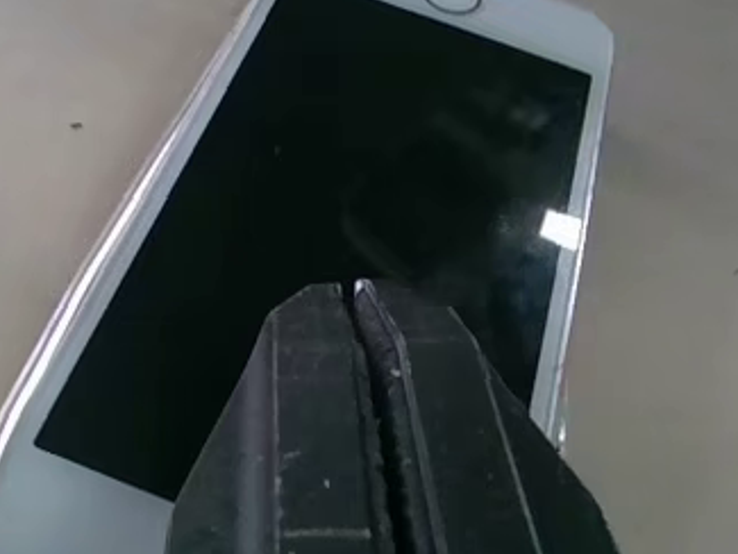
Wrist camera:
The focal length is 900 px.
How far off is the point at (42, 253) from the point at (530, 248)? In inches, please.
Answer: 3
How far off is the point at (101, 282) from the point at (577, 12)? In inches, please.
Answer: 4
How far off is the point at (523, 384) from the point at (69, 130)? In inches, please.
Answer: 3
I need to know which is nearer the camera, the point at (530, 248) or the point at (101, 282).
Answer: point at (101, 282)
